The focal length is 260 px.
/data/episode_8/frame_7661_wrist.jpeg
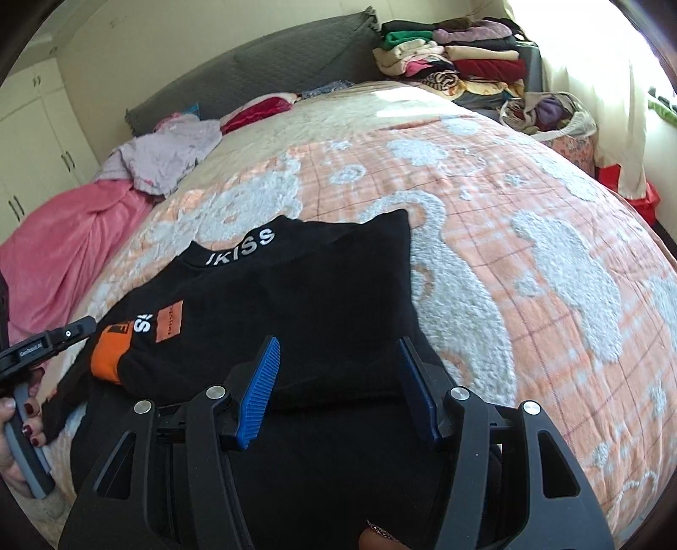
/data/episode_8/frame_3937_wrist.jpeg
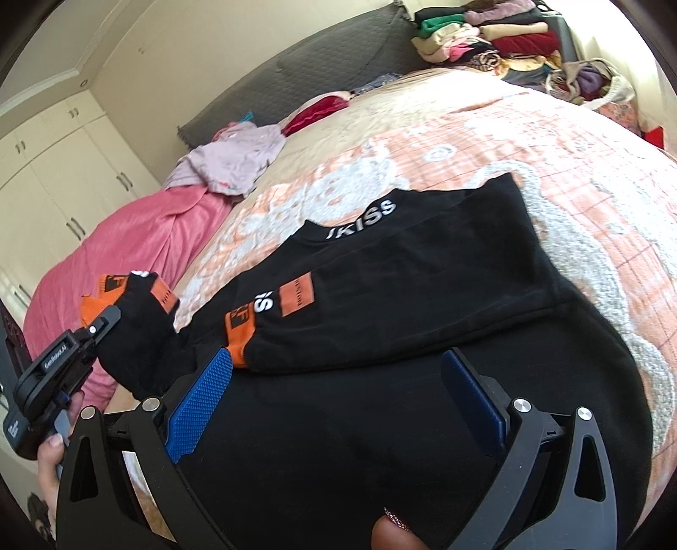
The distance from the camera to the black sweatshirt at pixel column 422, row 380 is 157 mm.
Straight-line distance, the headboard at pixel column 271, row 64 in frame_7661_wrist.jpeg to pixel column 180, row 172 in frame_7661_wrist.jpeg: 1303 mm.
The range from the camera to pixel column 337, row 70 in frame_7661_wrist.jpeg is 1407 mm.
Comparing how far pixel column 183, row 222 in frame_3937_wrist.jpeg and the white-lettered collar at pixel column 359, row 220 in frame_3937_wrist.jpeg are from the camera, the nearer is the white-lettered collar at pixel column 359, row 220 in frame_3937_wrist.jpeg.
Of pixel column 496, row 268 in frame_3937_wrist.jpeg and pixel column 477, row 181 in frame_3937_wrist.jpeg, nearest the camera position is pixel column 496, row 268 in frame_3937_wrist.jpeg.
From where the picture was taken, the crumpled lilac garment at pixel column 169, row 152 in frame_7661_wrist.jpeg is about 791 mm away.
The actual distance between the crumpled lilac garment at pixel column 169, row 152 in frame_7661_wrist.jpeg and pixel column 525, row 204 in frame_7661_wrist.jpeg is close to 1123 mm.
